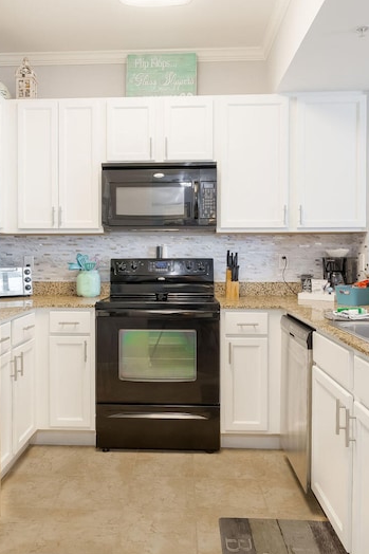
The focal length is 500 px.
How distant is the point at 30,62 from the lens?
361cm

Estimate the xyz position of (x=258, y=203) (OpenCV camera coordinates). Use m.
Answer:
(0.49, -0.50, 3.39)

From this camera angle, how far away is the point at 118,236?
372 centimetres

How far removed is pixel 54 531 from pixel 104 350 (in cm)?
110

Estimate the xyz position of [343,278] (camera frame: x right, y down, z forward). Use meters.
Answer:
(1.09, 0.01, 3.53)

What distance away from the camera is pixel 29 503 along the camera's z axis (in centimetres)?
249

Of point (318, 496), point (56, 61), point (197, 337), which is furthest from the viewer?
point (56, 61)

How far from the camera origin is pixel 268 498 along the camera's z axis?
8.53 ft

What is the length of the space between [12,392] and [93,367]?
0.58m

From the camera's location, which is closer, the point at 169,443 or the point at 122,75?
the point at 169,443

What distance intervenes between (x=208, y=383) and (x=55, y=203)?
5.18ft

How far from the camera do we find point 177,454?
313 cm

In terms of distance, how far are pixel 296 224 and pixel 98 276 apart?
143cm

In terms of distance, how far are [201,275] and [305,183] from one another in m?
0.96

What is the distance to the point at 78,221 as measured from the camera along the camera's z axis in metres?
3.43

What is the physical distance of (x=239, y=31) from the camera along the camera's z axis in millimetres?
3378

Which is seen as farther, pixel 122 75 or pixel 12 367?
pixel 122 75

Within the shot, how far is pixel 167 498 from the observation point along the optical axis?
2556 millimetres

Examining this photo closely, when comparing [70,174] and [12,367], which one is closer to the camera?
[12,367]

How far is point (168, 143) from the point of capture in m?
3.37

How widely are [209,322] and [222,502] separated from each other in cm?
101

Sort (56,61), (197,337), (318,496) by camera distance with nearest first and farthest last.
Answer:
1. (318,496)
2. (197,337)
3. (56,61)

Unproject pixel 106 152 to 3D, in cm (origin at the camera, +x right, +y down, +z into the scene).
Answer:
(-54, -85, 339)
